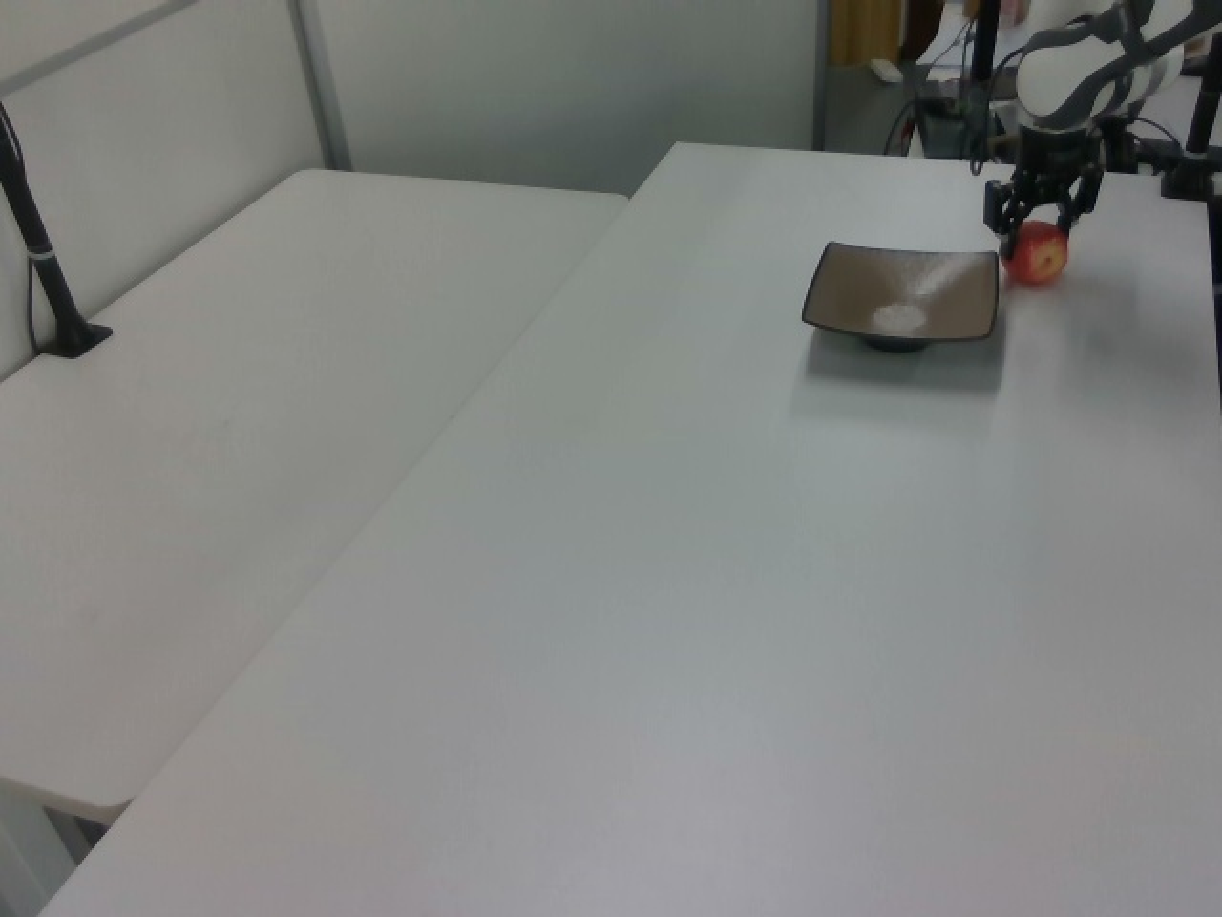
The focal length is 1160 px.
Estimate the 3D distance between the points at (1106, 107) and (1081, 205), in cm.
25.8
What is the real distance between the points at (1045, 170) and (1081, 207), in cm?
10.7
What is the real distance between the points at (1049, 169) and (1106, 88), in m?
0.209
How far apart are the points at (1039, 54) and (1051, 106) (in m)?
0.052
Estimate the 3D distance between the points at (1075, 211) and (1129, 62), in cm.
34.5
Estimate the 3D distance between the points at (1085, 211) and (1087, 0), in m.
0.285
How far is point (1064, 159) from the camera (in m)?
1.346
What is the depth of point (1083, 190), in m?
1.424
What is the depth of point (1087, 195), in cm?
141.8
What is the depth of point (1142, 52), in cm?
108.4
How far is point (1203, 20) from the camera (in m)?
1.029
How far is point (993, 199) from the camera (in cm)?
139.7
